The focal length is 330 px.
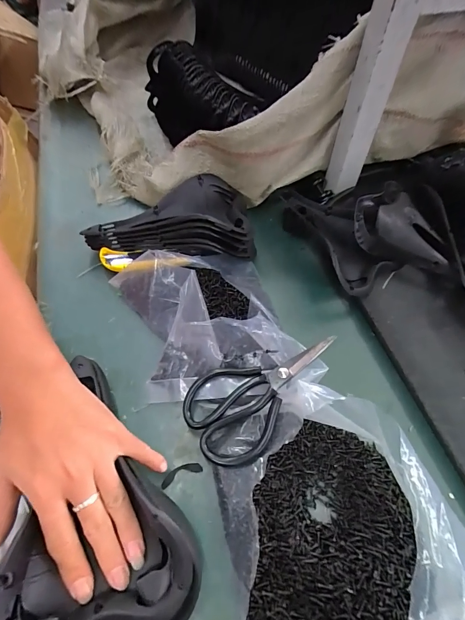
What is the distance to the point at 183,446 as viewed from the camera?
36.5 centimetres

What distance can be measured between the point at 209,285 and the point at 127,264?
0.127 m

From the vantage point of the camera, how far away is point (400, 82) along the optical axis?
51.5 centimetres

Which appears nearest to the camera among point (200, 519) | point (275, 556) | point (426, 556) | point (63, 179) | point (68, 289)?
point (426, 556)

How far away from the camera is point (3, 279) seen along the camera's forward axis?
1.068 ft

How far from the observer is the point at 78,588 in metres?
0.265

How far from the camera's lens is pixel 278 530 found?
31.5cm

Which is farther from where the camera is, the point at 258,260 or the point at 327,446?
the point at 258,260

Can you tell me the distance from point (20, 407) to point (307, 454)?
285 millimetres

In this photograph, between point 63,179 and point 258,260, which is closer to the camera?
point 258,260

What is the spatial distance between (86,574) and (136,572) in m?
0.040

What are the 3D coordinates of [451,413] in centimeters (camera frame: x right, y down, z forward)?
(24.7, 11.7, 37.3)

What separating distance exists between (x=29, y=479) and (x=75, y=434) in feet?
0.150

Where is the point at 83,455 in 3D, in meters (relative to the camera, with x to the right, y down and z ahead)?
(-0.128, 0.126, 0.285)

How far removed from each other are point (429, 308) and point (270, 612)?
400mm

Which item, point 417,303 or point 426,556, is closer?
point 426,556

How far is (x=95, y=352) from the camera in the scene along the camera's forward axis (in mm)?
431

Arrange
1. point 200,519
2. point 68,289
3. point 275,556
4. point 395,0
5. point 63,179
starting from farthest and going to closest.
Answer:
point 63,179
point 68,289
point 395,0
point 200,519
point 275,556

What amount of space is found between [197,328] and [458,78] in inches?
22.00

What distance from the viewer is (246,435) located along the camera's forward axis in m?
0.356

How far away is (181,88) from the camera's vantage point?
0.569m

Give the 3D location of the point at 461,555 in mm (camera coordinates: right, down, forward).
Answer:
(183, 196, 264)

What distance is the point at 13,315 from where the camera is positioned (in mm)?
318
